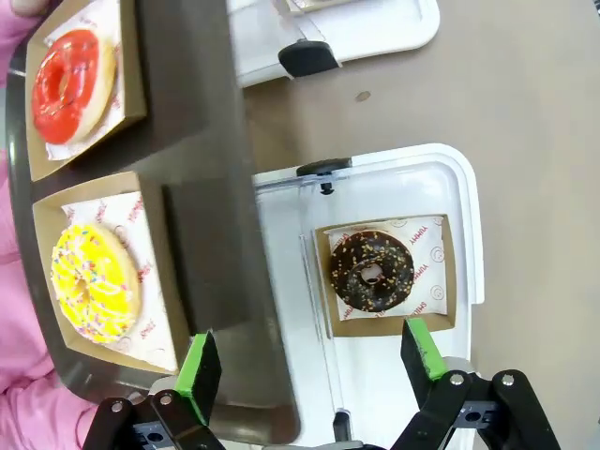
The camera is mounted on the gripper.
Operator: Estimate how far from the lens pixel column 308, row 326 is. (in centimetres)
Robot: Estimated at 42.3 centimetres.
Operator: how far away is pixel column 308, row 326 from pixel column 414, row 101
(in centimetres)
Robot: About 30.1 centimetres, straight-line.
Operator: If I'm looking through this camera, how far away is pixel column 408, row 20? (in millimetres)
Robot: 310 millimetres or so.
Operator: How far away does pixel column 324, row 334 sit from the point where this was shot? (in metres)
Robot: Pixel column 324, row 334 sits about 0.418 metres away.
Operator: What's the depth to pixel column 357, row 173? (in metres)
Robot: Roughly 0.354 metres.
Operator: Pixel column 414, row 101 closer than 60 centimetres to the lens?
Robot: yes
